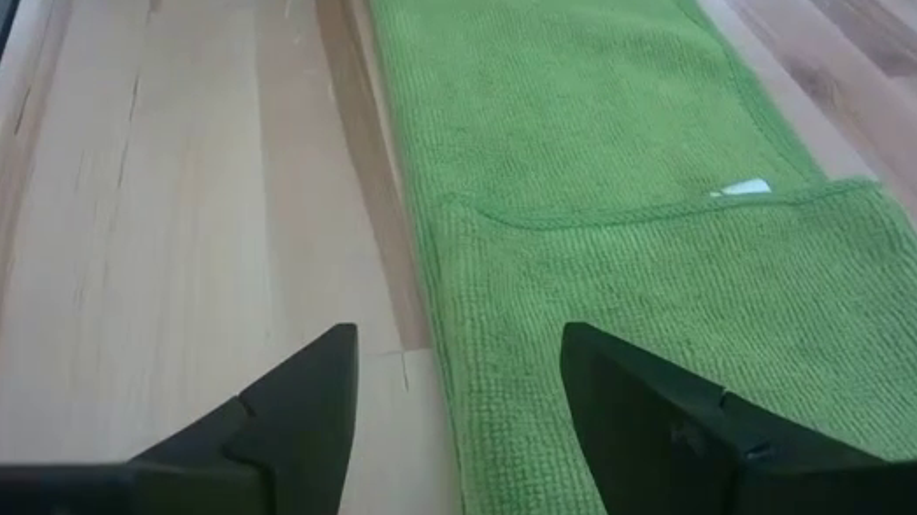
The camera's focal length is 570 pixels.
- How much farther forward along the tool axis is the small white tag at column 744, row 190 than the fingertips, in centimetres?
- Estimated 9.5 cm.
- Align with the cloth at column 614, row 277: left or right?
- It's right for the cloth at column 614, row 277.
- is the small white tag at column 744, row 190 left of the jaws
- nope
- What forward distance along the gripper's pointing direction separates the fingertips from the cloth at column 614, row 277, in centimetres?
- Around 6.4 cm forward.
